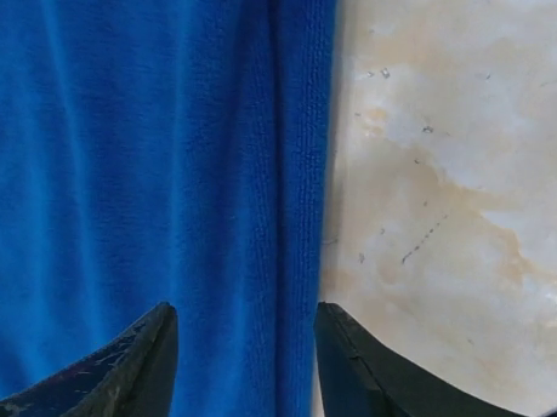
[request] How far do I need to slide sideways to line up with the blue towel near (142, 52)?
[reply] Probably 0.036 metres to the left.
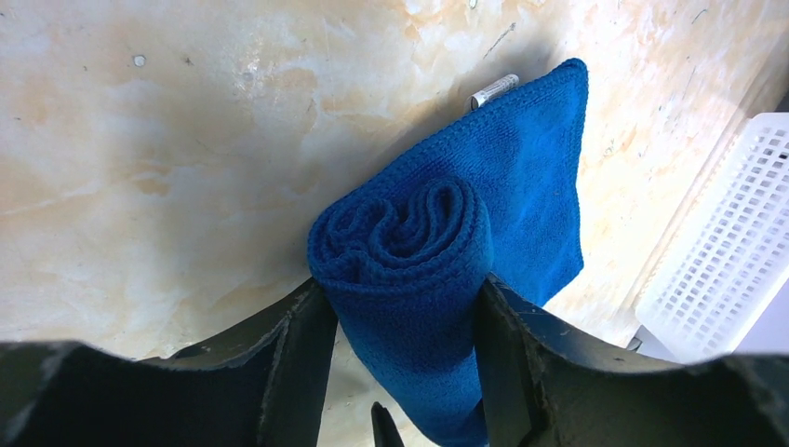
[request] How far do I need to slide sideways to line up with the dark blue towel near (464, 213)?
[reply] Probably 0.020 metres to the right.
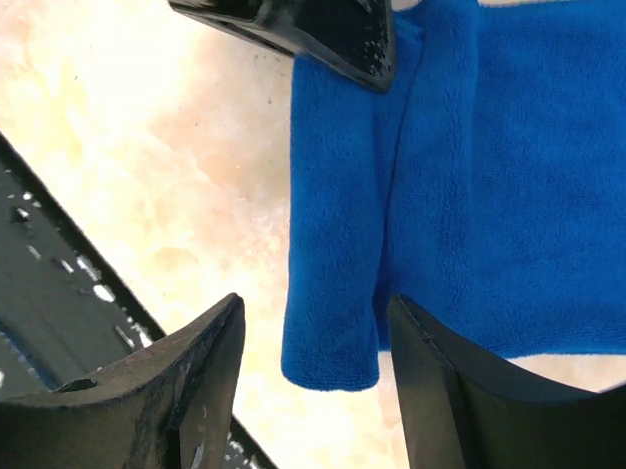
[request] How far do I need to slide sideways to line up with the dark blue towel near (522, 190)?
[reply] Probably 0.086 metres to the right.
